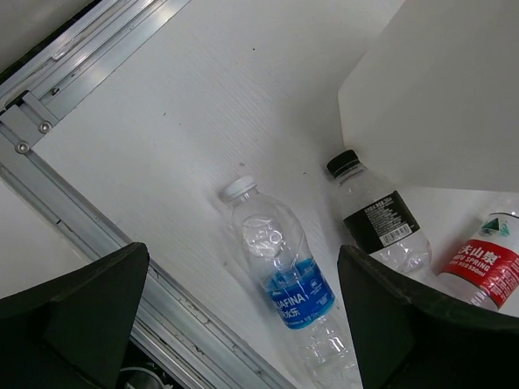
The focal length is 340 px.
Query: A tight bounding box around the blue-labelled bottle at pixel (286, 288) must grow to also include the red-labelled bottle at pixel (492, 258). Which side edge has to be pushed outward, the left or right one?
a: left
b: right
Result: b
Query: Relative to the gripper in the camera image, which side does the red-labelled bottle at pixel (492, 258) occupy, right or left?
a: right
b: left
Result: a
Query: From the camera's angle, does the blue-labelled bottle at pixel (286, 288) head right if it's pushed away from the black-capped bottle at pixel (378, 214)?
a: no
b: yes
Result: a
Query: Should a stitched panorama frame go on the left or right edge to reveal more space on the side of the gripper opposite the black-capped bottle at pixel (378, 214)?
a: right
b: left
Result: b
